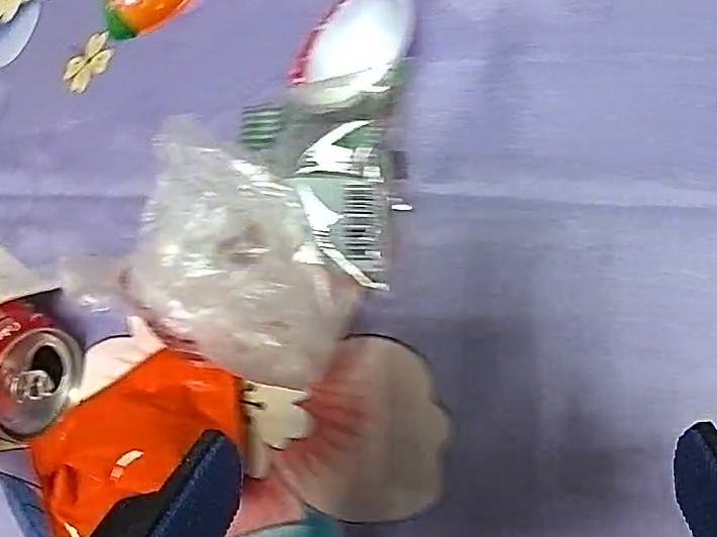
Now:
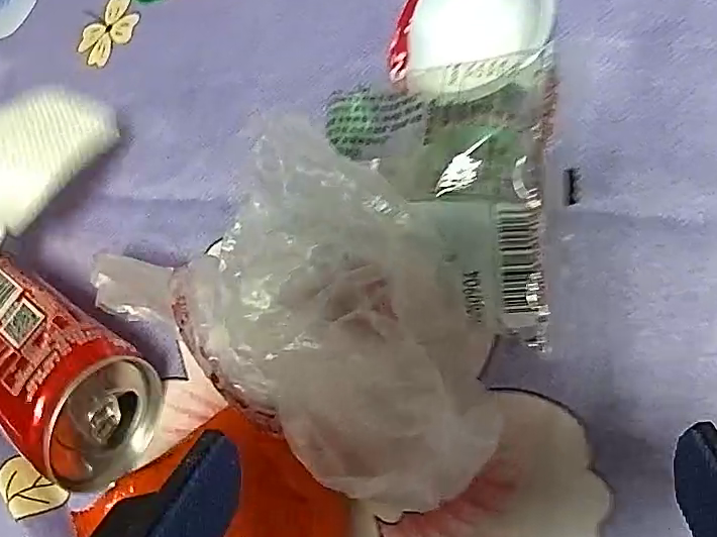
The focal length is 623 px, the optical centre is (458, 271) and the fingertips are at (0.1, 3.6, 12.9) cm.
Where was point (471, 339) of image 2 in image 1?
[336, 295]
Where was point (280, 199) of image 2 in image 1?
[180, 178]
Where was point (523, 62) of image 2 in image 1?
[376, 73]
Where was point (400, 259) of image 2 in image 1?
[266, 217]
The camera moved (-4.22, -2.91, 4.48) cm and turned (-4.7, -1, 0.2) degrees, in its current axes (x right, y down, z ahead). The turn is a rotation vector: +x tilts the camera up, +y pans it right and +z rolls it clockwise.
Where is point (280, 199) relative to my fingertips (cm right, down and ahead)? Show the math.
In image 1: (180, 178)
Lens distortion: too large to triangulate
Depth ~ 13.7 cm
Right of the camera ~ -4.1 cm
Down from the camera ~ -1.6 cm
Offset = (right, down, depth) - fingertips = (-4.1, -1.6, 13.7) - (0.1, 3.6, 12.9) = (-4.2, -5.2, 0.8) cm
Is that point where the fingertips would close? no
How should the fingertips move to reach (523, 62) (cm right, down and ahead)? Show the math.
In image 1: (376, 73)
Lens distortion: small
With the camera's turn undone = (376, 73) rotated by (4.7, 1, -0.2) degrees = (384, 16)
Disparity in x = 384 - 523 = -139 px
Pixels from centre = 384 - 458 = -74 px
Depth = (focal length * move right - pixels from centre * move ahead) / disparity = (623 * (-4.22) - (-74) * 4.48) / (-139) = (-2629.06 - (-331.52)) / (-139) = -2297.54 / (-139) = 16.5 cm
Right of the camera ~ 1.8 cm
Down from the camera ~ -5.8 cm
Offset = (right, down, depth) - fingertips = (1.8, -5.8, 16.5) - (0.1, 3.6, 12.9) = (1.7, -9.4, 3.6) cm
Is that point where the fingertips would close? no
